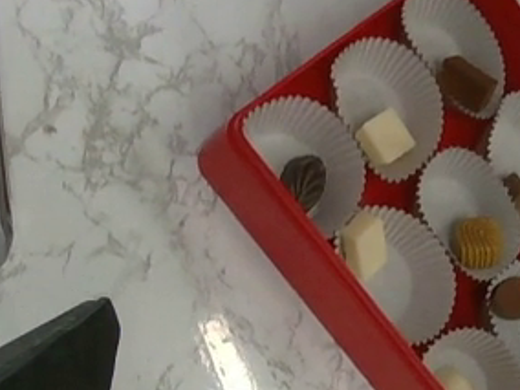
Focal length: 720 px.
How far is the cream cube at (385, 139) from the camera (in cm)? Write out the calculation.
Real span ≈ 2.8 cm
Opposite edges: (372, 119), (399, 161)
Span in pixels = √((399 - 372)² + (161 - 119)²) = 50 px
Depth = focal length · real span / span in pixels = 720 · 2.8 / 50 = 40.3 cm
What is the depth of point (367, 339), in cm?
36.9
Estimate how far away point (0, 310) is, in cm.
33.4
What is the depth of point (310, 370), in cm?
39.3
